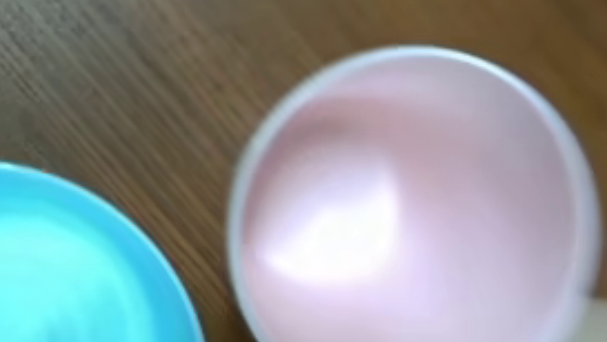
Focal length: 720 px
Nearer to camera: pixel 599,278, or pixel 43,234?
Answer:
pixel 43,234
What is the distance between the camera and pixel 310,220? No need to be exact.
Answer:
237mm
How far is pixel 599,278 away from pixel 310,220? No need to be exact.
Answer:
102mm
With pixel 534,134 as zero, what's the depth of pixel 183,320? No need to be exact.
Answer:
38mm
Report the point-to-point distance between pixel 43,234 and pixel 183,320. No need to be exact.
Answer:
56mm
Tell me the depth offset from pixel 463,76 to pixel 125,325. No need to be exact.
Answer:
63mm
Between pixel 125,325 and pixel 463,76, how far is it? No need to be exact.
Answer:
130mm
